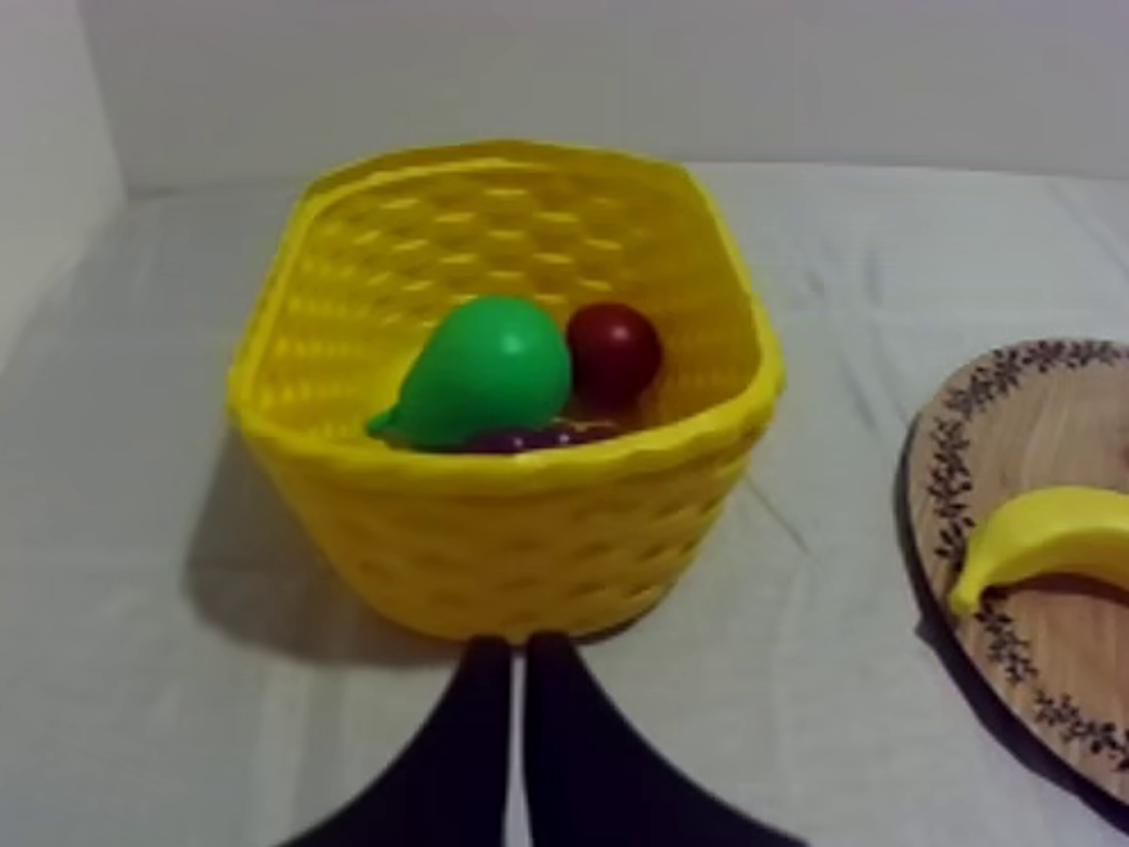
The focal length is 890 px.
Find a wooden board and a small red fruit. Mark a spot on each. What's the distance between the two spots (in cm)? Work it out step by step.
Wooden board: pixel (1066, 410), depth ≈ 37.7 cm
Small red fruit: pixel (611, 333), depth ≈ 39.7 cm
Offset in the image plane ≈ 23.8 cm
Depth offset = 39.7 - 37.7 = 2.0 cm
Distance = sqrt(offset in the image plane^2 + depth offset^2) = sqrt(23.8^2 + 2.0^2) = 23.9 cm
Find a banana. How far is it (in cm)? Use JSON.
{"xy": [1093, 533], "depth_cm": 29.1}
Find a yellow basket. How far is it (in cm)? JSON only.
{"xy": [531, 543], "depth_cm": 25.9}
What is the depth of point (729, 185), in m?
0.608
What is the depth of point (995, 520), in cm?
31.2
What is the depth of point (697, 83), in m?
0.606
